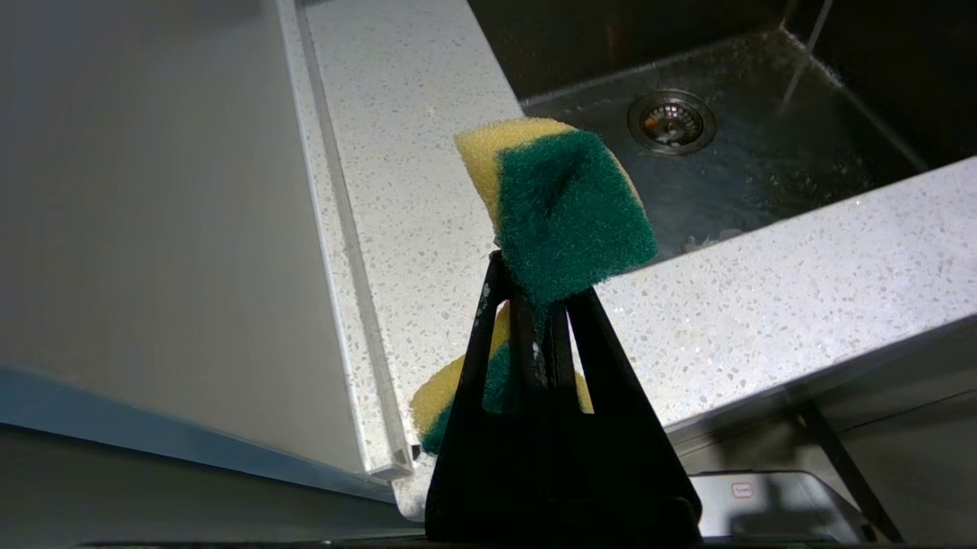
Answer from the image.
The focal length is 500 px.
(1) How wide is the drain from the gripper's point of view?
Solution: approx. 11cm
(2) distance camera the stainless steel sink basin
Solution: approx. 71cm
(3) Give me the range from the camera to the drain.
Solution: approx. 68cm
